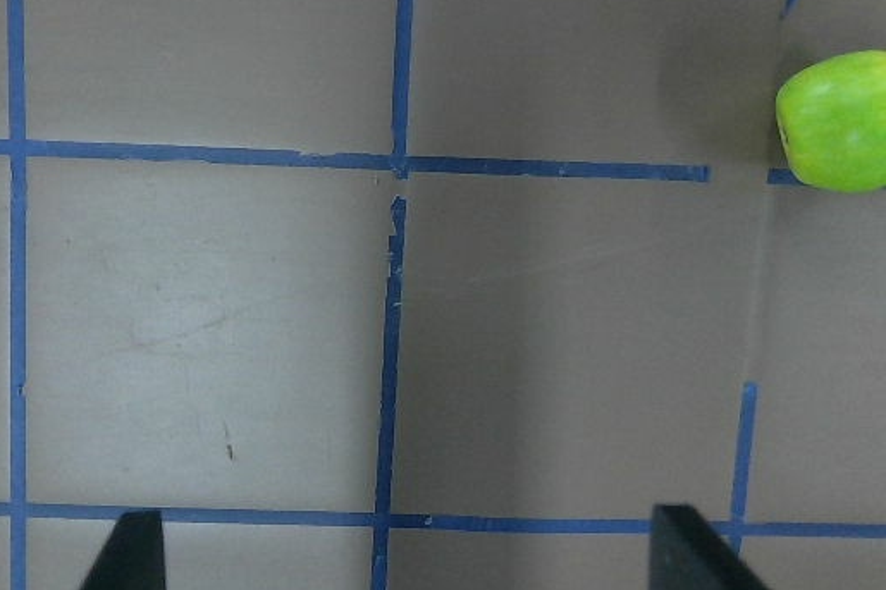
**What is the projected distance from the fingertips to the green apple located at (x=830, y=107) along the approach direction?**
31.0 centimeters

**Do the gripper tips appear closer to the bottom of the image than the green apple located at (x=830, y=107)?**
yes

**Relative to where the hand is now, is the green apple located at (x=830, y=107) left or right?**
right

